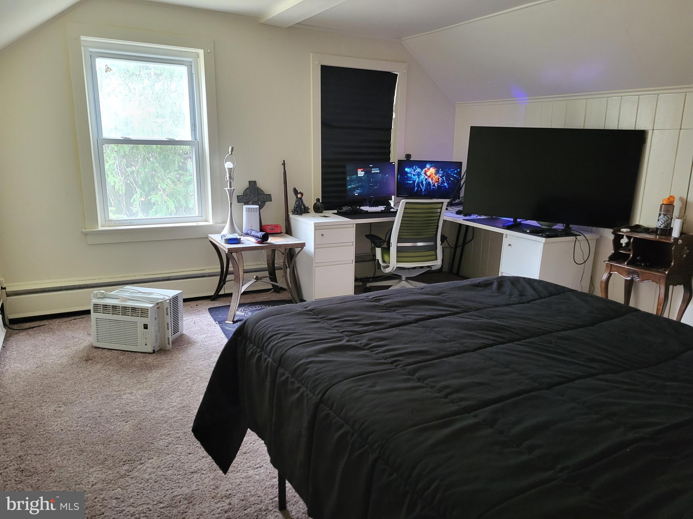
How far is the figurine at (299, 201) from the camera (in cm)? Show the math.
Endpoints: (295, 188), (294, 214)
True span ≈ 27.2 cm
Span in the image = √((295 − 294)² + (214 − 188)²) = 26 px
Focal length ≈ 520 px
Distance from the camera = focal length × true span ÷ span in the image = 520 × 27.2 ÷ 26 = 544.0 cm
